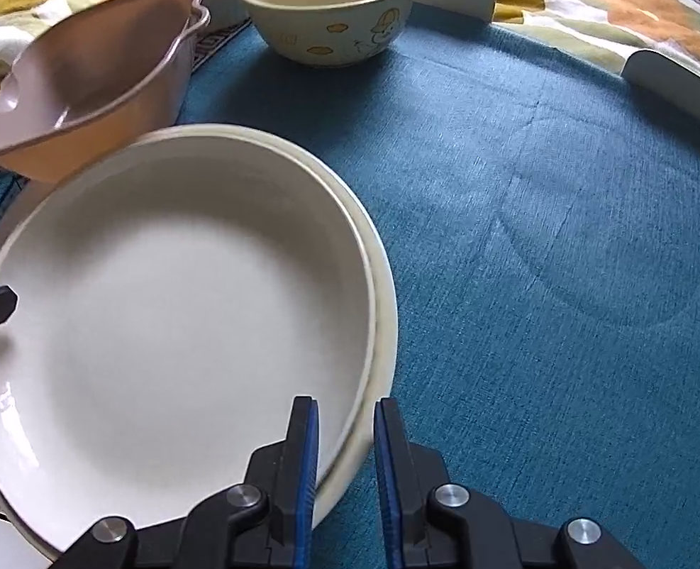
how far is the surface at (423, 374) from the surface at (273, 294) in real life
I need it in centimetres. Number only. 6.5
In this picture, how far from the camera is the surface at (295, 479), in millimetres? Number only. 85
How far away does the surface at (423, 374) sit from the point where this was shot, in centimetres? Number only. 16.3
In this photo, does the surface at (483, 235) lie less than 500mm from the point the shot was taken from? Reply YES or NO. YES
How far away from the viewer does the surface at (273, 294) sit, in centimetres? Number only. 16.5
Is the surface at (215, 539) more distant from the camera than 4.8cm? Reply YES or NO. YES
